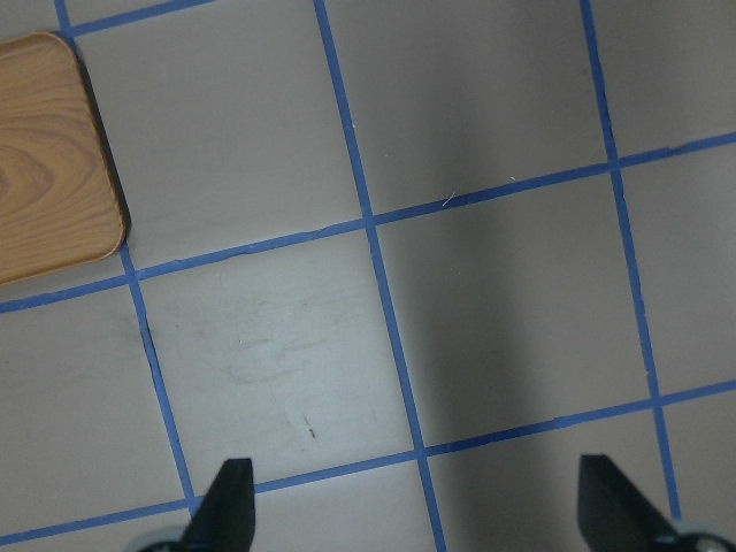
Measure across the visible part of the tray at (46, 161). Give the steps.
Physical size ≈ 21.6 cm
Opposite edges: (65, 39), (65, 267)
Size in pixels = 267 − 39 = 228 px
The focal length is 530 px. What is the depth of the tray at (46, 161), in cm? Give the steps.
Distance from the camera = focal length × physical size / size in pixels = 530 × 21.6 / 228 = 50.2 cm
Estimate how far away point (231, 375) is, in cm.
53.4
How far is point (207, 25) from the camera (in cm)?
50.4
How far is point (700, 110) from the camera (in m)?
0.504
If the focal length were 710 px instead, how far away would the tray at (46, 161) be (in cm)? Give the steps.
Distance from the camera = focal length × physical size / size in pixels = 710 × 21.6 / 228 = 67.3 cm
